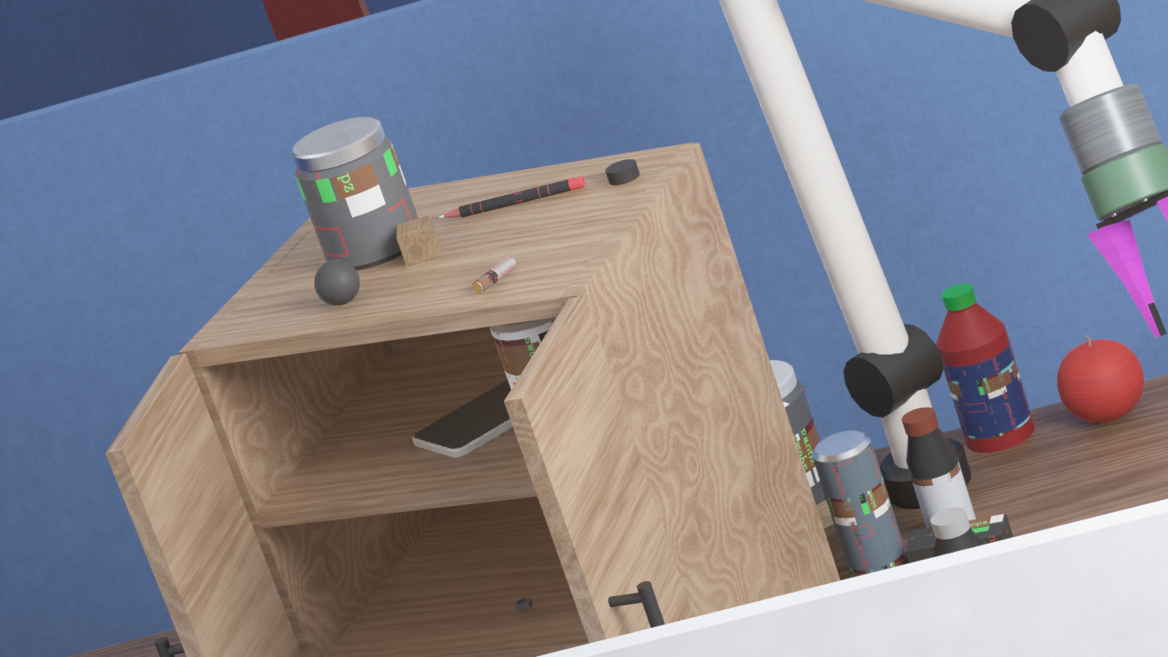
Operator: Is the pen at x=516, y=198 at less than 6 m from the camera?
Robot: yep
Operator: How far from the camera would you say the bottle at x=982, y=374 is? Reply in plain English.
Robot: Seen from the camera, the bottle at x=982, y=374 lies at a depth of 3.37 m.
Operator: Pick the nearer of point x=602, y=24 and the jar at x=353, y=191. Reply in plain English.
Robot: When point x=602, y=24 and the jar at x=353, y=191 are compared by distance to the camera, the closer is the jar at x=353, y=191.
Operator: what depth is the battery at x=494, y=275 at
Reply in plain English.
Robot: The battery at x=494, y=275 is at a depth of 2.85 m.
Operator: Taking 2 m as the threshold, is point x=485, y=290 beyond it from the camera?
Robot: yep
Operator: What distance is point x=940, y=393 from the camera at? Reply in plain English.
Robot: Seen from the camera, point x=940, y=393 lies at a depth of 3.81 m.
